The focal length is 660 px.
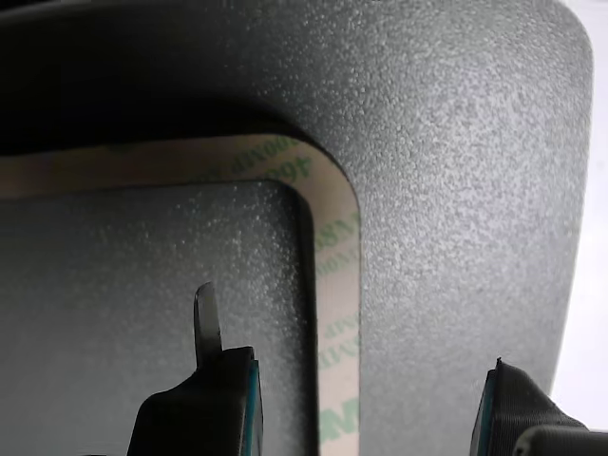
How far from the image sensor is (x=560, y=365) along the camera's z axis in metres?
0.20

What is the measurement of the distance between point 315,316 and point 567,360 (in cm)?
9.4

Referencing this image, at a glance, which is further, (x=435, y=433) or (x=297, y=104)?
(x=435, y=433)

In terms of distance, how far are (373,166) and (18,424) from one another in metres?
0.15

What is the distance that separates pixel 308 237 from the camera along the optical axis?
163 mm

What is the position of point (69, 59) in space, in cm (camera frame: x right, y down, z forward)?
(-6.3, -4.7, 15.0)

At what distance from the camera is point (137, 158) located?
0.473 ft

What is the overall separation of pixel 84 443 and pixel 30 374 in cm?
3.2

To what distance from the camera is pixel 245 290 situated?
18.1 cm

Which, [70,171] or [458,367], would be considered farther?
[458,367]

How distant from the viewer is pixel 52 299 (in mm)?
179

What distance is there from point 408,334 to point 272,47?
92 millimetres

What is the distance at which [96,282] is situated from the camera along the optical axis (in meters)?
0.18

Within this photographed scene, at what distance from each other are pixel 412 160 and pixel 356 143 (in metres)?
0.02

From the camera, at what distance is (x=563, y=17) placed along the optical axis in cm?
15.4

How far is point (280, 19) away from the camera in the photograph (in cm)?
15.1

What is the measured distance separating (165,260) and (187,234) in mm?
10

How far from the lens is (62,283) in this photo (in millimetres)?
177

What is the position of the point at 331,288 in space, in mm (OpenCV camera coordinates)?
(4, 11, 161)

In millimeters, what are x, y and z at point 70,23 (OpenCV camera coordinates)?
(-62, -56, 146)
